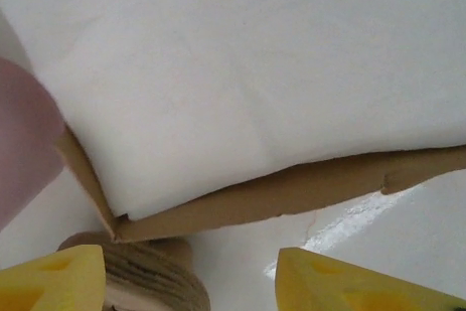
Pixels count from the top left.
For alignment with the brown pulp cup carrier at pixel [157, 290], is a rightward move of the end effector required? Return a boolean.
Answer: False
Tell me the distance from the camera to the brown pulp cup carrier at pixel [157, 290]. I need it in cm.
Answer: Approx. 21.6 cm
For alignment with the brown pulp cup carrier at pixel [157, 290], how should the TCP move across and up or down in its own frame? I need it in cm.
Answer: Left by 1.7 cm / down by 10.6 cm
